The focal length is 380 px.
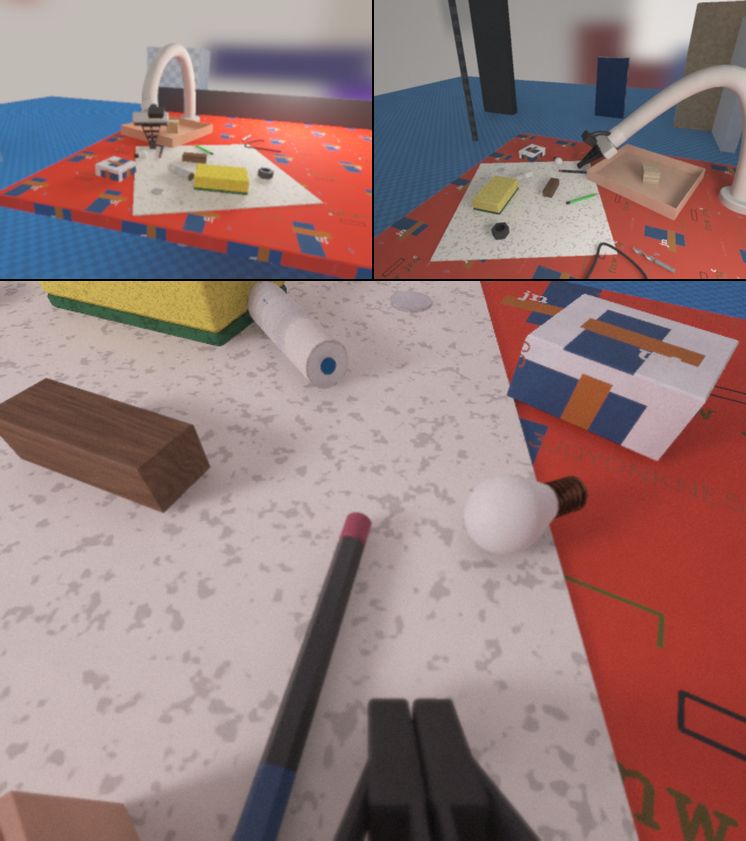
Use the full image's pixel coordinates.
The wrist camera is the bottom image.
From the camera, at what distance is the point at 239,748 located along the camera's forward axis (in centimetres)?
8.7

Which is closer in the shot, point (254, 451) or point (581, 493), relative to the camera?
point (581, 493)

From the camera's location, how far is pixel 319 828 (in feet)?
0.26

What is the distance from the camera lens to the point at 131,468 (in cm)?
11.2

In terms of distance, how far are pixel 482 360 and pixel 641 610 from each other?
0.14 m

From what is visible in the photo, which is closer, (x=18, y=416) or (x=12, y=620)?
(x=12, y=620)

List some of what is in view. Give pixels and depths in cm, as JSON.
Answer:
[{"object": "battery", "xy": [297, 334], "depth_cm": 16.3}, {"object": "box", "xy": [620, 373], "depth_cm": 14.1}, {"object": "pencil", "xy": [302, 691], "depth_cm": 8.7}, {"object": "bulb", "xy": [519, 509], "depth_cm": 10.4}, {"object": "coin", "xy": [410, 300], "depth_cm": 22.8}, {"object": "block", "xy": [104, 442], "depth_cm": 11.8}]

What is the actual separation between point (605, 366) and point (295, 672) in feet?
0.51

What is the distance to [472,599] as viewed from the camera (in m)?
0.11

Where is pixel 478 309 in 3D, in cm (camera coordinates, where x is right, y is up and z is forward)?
(6.4, 15.2, 23.0)

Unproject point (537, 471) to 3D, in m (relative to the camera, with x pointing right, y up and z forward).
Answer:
(0.065, 0.035, 0.149)

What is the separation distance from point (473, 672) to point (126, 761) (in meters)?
0.08

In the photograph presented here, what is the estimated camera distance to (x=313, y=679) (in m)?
0.09

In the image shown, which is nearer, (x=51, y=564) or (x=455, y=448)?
(x=51, y=564)

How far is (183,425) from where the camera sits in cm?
12.4

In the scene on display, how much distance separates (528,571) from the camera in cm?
11.9

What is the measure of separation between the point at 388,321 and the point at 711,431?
0.556ft

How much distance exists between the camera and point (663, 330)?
0.16m
